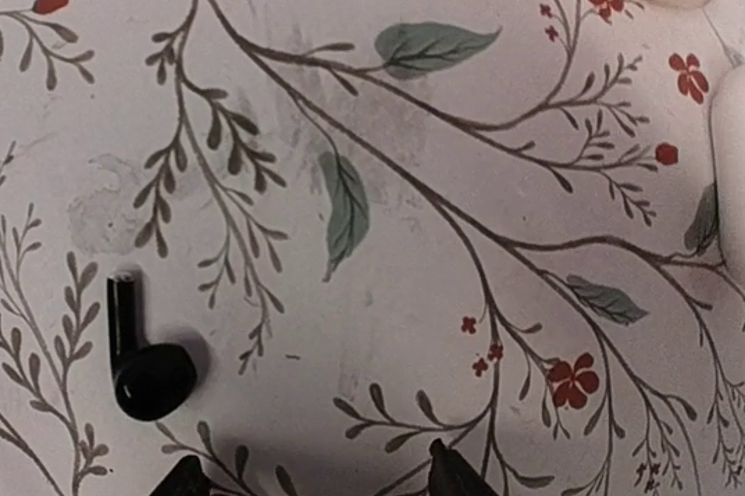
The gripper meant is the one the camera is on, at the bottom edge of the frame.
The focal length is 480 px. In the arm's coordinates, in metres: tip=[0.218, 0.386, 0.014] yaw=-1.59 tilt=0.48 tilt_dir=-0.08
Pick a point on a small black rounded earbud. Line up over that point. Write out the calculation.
Small black rounded earbud: pixel (154, 375)
Where the gripper would land: (318, 464)
Error right in the picture ≈ -0.033 m
Error up in the picture ≈ 0.024 m
Picture right, in the arm's axes = (cos(yaw), sin(yaw)) = (cos(-1.59), sin(-1.59)) = (-0.019, -1.000)
Picture up, in the arm's axes = (-sin(yaw), cos(yaw)) = (1.000, -0.019)
Move = error right * picture right + error up * picture up = -0.033 * (-0.019, -1.000) + 0.024 * (1.000, -0.019) = (0.025, 0.033) m
Target = tip + move = (0.218, 0.386) + (0.025, 0.033) = (0.243, 0.419) m
Length of the move = sqrt(0.025^2 + 0.033^2) = 0.041 m
Lined up before moving (within 0.02 m)? 0.041 >= 0.02, so no
